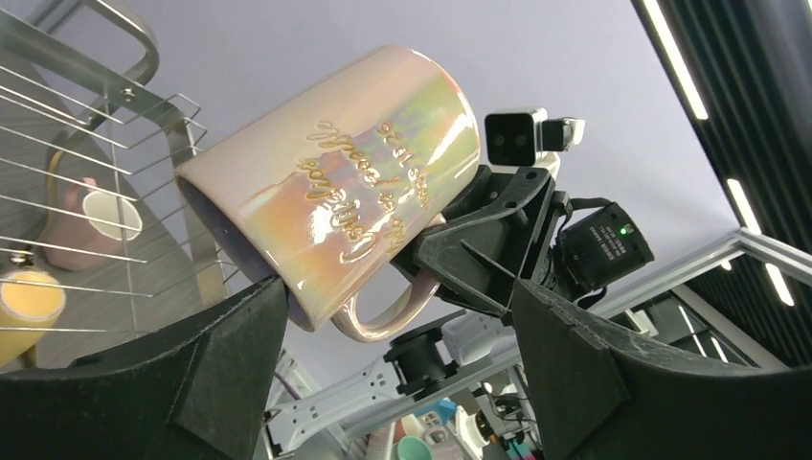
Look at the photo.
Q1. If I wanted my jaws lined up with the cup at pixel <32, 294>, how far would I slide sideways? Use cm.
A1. 36.7 to the left

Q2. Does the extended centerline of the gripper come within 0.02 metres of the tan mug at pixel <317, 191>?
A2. no

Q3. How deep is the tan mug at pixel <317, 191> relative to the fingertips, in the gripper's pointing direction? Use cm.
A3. 2.2

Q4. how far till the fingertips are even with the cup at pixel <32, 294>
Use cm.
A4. 13.1

